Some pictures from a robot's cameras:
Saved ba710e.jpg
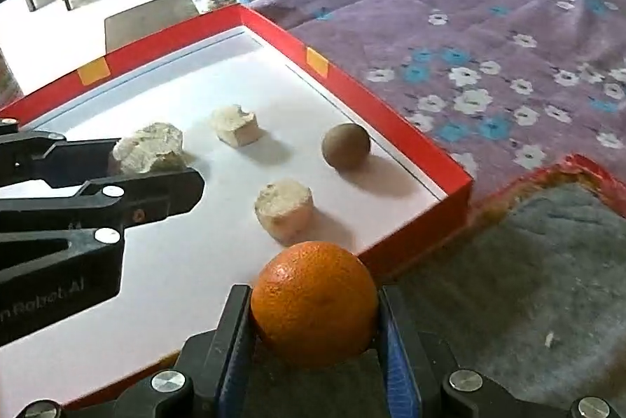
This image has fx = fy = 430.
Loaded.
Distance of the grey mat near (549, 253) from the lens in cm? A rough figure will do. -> roughly 18 centimeters
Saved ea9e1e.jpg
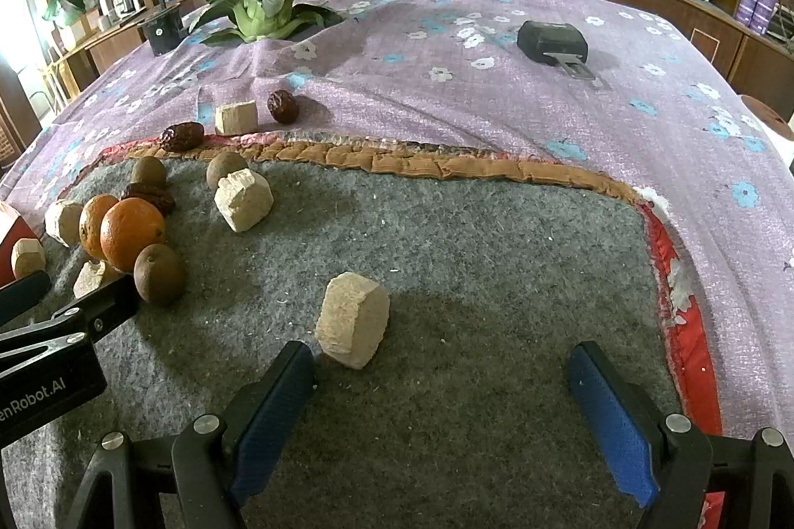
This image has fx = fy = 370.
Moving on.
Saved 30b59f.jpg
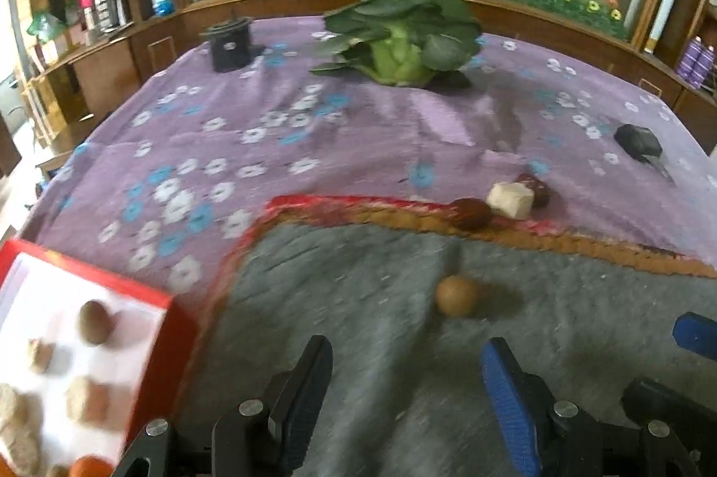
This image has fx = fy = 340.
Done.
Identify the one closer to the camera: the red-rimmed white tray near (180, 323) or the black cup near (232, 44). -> the red-rimmed white tray
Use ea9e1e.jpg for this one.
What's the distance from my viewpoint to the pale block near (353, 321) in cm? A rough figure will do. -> roughly 11 centimeters
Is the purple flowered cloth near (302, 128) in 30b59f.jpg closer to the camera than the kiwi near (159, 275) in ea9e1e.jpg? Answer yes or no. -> no
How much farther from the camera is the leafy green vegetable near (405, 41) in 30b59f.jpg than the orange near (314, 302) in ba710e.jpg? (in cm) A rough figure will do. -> 16 centimeters
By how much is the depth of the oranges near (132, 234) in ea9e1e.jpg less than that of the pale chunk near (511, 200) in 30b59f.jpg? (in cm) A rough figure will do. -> 7 centimeters
